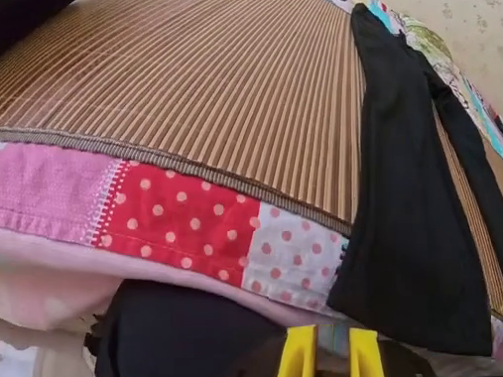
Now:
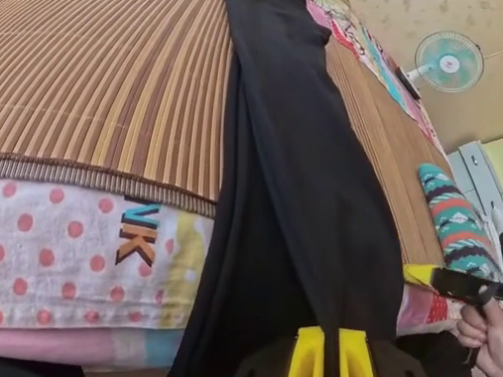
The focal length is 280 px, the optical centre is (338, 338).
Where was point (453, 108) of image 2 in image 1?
out of view
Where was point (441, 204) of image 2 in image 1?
out of view
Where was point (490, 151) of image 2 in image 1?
out of view
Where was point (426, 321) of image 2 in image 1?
out of view
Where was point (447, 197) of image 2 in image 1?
out of view
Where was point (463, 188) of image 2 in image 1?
out of view
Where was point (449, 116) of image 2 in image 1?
out of view
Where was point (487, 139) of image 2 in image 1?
out of view
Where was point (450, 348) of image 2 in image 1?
out of view
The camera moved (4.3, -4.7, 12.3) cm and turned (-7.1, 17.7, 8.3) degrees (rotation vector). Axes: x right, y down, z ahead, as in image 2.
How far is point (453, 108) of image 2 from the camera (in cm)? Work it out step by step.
Match in image 1: out of view, so can't triangulate
Depth by eye ≈ 168.1 cm
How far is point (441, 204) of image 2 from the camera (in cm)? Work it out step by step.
Match in image 1: out of view, so can't triangulate
Depth by eye ≈ 73.7 cm
